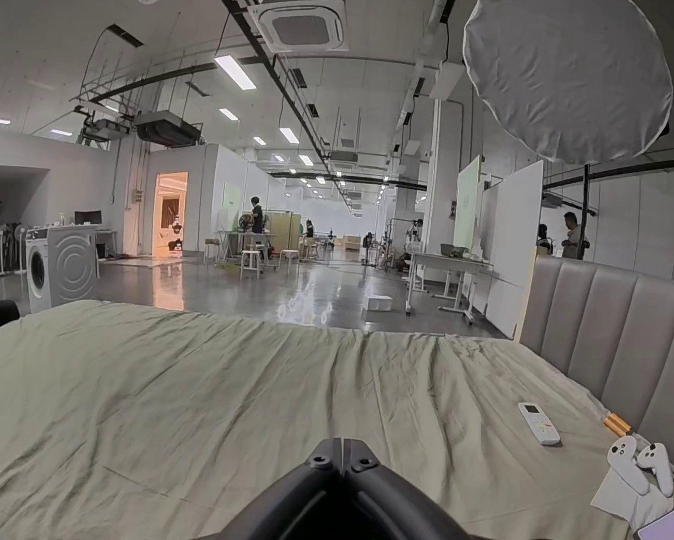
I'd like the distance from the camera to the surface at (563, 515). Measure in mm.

214 mm

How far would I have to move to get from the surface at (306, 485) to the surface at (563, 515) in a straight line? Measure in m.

0.435 m

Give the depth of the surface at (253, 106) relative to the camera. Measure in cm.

669.3 cm

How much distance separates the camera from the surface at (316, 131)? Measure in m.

7.957 m

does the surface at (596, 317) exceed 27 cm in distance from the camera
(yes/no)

yes

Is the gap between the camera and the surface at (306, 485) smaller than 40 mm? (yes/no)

no

